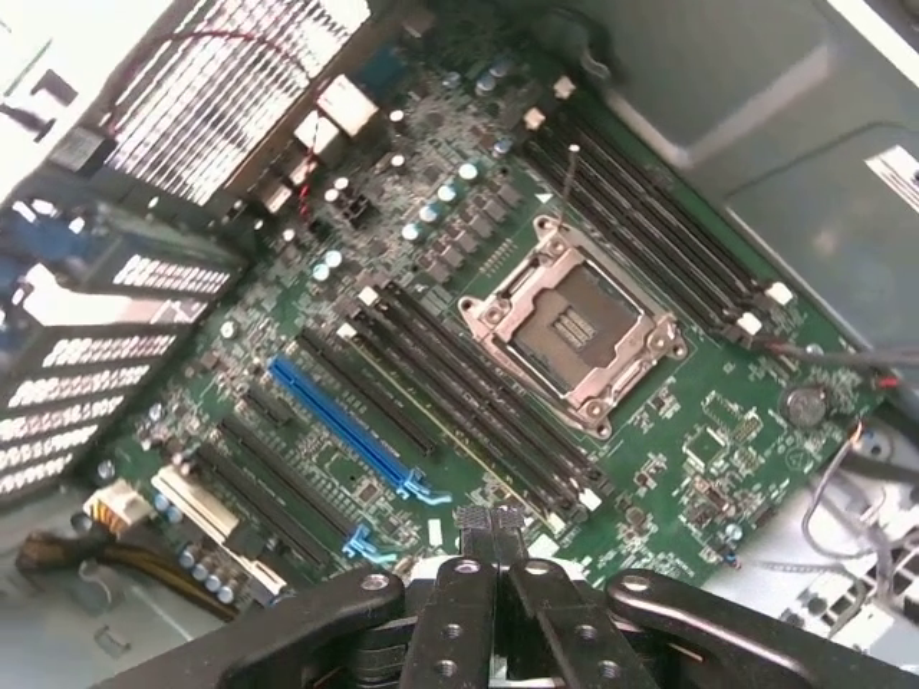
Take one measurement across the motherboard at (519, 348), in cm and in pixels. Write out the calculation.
Real size ≈ 28.8 cm
Edges: (307, 584), (675, 175)
Size in the image = √((675 − 307)² + (584 − 175)²) = 550 px
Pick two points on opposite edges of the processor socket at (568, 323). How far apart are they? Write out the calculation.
Real size ≈ 8.5 cm
Edges: (511, 271), (635, 384)
Size in the image = √((635 − 511)² + (384 − 271)²) = 168 px
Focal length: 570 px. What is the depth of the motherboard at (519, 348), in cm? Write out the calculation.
Depth = focal length × real size / size in the image = 570 × 28.8 / 550 = 29.8 cm
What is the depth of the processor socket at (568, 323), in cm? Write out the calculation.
Depth = focal length × real size / size in the image = 570 × 8.5 / 168 = 28.8 cm
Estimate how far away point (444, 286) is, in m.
0.292
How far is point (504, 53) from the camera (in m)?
0.285
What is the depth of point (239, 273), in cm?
28.7
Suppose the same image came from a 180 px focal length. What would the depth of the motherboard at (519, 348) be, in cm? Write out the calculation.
Depth = focal length × real size / size in the image = 180 × 28.8 / 550 = 9.4 cm
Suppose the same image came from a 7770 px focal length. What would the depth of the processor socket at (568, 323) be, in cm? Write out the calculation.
Depth = focal length × real size / size in the image = 7770 × 8.5 / 168 = 393.1 cm
